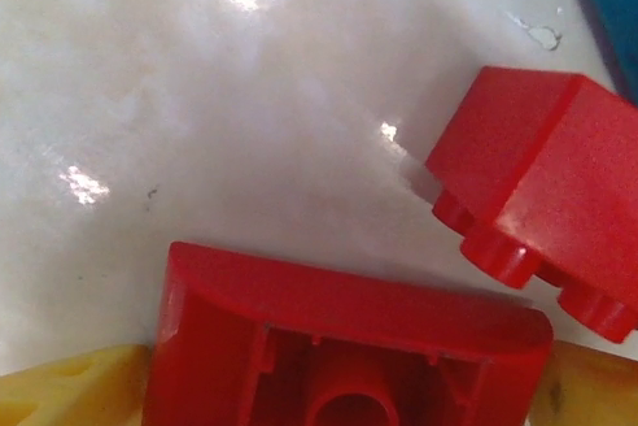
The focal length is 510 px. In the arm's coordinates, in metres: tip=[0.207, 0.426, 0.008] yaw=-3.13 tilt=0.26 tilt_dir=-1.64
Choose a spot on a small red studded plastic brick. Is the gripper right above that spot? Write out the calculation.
Small red studded plastic brick: pixel (346, 369)
Where the gripper would land: (336, 366)
Offset right in the picture: about 0.001 m
Offset up in the picture: about 0.009 m
Picture right, in the arm's axes = (cos(yaw), sin(yaw)) = (cos(-3.13), sin(-3.13)) = (-1.000, -0.012)
Picture up, in the arm's axes = (-sin(yaw), cos(yaw)) = (0.012, -1.000)
Move = offset right * picture right + offset up * picture up = 0.001 * (-1.000, -0.012) + 0.009 * (0.012, -1.000) = (-0.001, -0.009) m
Goal = tip + move = (0.207, 0.426) + (-0.001, -0.009) = (0.206, 0.417) m
Distance to move = sqrt((-0.001)^2 + (-0.009)^2) = 0.009 m
Lined up (within 0.02 m)? 0.009 < 0.02, so yes
